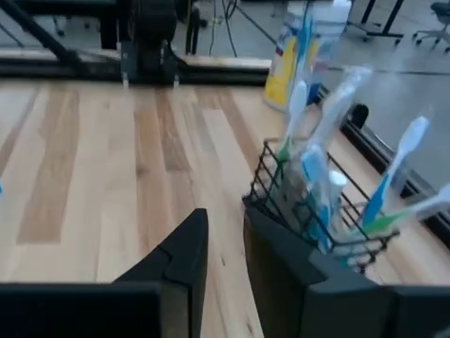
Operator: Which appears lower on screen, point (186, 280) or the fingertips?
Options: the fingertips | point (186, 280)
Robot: point (186, 280)
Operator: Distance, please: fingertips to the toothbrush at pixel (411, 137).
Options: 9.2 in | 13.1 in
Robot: 9.2 in
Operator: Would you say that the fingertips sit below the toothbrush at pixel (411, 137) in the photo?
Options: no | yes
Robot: yes
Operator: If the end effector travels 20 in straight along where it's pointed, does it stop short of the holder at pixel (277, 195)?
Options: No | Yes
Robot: No
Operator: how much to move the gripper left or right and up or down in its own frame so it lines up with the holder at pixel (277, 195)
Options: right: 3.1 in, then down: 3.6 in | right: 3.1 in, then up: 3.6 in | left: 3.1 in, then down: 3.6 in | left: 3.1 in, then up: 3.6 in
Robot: right: 3.1 in, then down: 3.6 in
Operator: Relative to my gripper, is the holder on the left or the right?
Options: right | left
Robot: right
